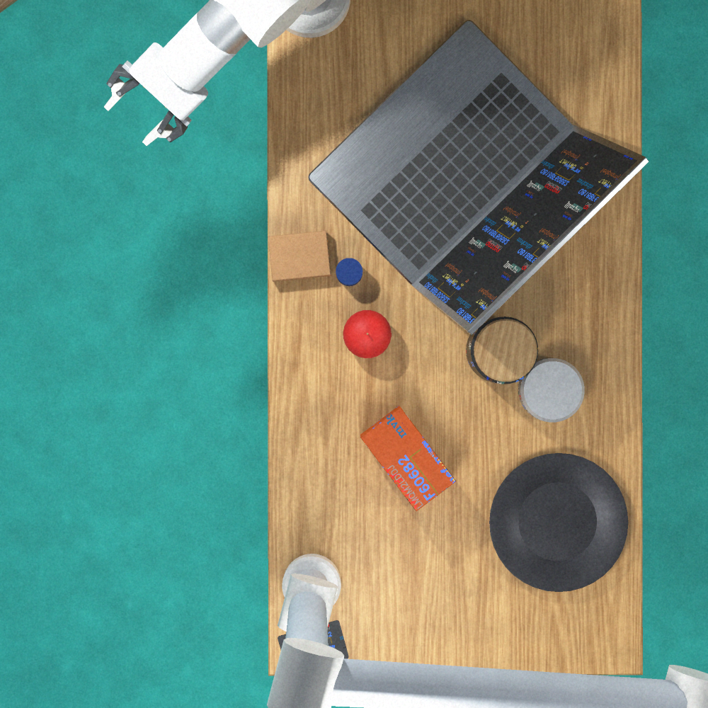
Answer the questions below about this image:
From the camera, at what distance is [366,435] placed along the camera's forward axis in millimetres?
1926

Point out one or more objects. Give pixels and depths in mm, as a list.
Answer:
- jar (502, 350): 1889 mm
- box (299, 255): 1967 mm

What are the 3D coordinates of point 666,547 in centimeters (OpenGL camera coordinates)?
(59.7, -37.0, -283.6)

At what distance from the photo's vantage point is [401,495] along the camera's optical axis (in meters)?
1.997

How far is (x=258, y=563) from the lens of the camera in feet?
9.306

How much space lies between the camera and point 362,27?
1.996 metres

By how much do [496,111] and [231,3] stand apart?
0.476m

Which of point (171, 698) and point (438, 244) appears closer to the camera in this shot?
point (438, 244)

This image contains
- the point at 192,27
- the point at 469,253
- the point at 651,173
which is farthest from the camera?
the point at 651,173

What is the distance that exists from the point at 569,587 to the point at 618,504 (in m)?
0.128

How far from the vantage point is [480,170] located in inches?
78.12

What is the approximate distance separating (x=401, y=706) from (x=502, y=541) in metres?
0.572

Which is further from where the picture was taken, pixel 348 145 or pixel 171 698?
pixel 171 698

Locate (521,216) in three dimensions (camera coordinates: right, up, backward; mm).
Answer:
(216, 178, -1917)

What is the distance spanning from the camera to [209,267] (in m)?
2.836

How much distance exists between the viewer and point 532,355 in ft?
6.197

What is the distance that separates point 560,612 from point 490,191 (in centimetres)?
57.2

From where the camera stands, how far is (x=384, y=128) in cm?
198.4
